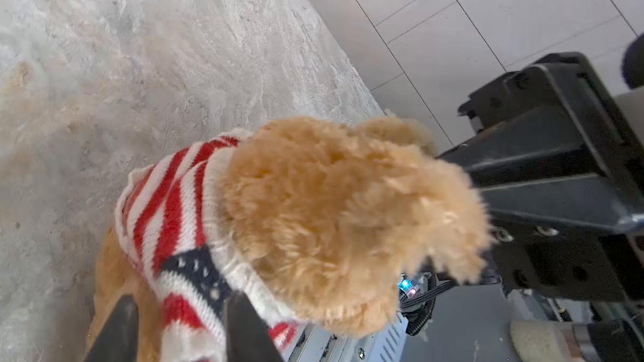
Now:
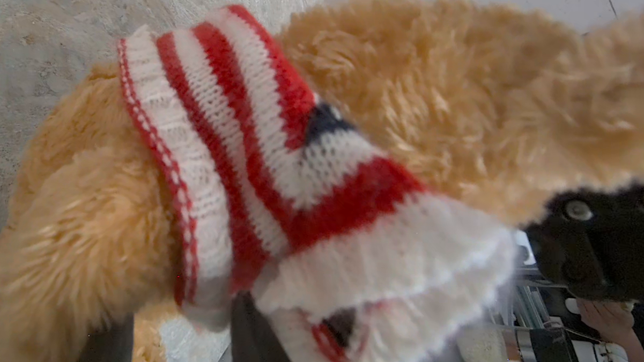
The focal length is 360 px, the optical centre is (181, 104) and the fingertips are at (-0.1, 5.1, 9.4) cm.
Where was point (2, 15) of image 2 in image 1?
[51, 113]
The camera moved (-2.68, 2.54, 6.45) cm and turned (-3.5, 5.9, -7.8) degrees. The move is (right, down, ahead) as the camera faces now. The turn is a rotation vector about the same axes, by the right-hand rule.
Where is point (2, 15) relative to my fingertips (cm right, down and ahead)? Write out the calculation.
In image 1: (51, 113)
Lens distortion: small, but non-square pixels can throw off triangulation
Depth by eye ≈ 23.5 cm
Right of the camera ≈ -11.7 cm
Down from the camera ≈ -5.5 cm
From the fingertips = (right, down, depth) - fingertips = (-11.7, -5.5, 23.5) - (-0.1, 5.1, 9.4) = (-11.6, -10.6, 14.1) cm
Between the fingers? no
